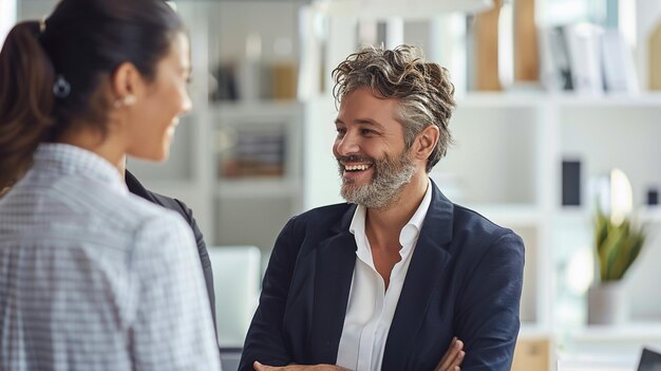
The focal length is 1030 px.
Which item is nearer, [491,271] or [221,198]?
[491,271]

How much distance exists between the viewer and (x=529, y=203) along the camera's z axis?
4262 mm

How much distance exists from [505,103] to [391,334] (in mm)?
2260

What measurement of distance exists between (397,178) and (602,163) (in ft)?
8.38

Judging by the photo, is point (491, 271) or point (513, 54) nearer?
point (491, 271)

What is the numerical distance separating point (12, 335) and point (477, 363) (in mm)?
997

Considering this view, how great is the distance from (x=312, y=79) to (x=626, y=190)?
1396 mm

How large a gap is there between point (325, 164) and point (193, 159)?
2145 mm

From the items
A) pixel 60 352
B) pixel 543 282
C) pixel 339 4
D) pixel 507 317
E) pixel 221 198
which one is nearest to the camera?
pixel 60 352

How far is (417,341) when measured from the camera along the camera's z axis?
203 cm

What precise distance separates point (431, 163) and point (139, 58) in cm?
109

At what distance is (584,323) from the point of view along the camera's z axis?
429cm

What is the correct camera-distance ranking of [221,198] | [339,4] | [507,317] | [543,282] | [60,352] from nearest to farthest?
[60,352], [507,317], [339,4], [543,282], [221,198]

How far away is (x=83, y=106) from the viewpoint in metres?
1.29

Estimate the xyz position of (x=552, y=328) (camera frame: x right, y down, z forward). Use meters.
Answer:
(0.87, 0.56, 4.05)

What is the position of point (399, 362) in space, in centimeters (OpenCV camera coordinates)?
(14, 35, 203)

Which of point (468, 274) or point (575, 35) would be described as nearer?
point (468, 274)

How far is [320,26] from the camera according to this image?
4645 mm

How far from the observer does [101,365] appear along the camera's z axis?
1.24 meters

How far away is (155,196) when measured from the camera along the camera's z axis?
7.28ft

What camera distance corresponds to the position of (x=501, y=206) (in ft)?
14.0

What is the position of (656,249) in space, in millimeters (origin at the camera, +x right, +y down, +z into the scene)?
(1407, 278, 4457)

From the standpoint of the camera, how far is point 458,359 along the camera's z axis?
1.98 m
